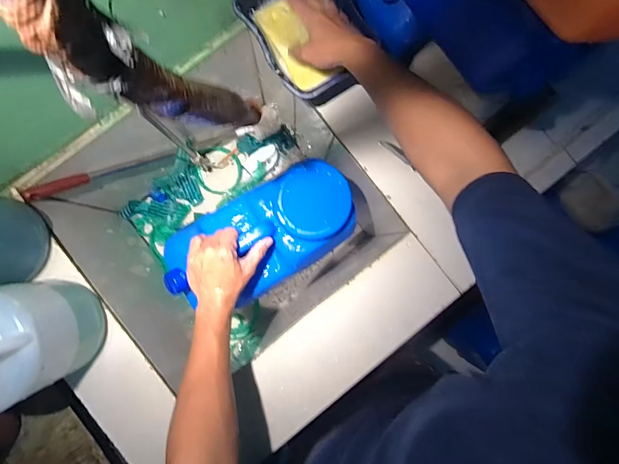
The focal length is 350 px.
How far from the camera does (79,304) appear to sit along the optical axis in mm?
532

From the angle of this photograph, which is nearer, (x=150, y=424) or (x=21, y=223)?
(x=21, y=223)

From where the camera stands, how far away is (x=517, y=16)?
0.408 meters

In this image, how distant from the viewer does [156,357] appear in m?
0.975

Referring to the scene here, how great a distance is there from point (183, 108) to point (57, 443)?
71.7 cm

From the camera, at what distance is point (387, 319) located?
2.002 ft

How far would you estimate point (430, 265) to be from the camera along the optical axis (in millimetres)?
628

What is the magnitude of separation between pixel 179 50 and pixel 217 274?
15.00 inches

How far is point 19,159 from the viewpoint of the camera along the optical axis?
570 mm

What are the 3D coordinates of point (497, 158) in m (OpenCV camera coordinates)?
(0.179, -0.070, 0.335)

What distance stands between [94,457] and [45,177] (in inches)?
20.18

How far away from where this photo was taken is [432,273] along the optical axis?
24.66 inches

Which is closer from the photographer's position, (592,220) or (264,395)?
(264,395)

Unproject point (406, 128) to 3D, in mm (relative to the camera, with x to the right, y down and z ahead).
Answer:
(112, -119, 406)

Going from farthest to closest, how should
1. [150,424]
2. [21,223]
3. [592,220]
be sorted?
[592,220]
[150,424]
[21,223]

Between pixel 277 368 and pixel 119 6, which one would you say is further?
pixel 277 368

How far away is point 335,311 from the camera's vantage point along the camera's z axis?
0.614 meters

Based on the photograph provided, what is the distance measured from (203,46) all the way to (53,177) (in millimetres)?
352

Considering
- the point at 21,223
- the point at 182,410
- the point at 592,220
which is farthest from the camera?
the point at 592,220

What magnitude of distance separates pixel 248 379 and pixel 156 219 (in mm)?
550

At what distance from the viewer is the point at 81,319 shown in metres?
0.522

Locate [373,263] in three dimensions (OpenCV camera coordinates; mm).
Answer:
(113, 56, 626)

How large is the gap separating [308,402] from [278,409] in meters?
0.052
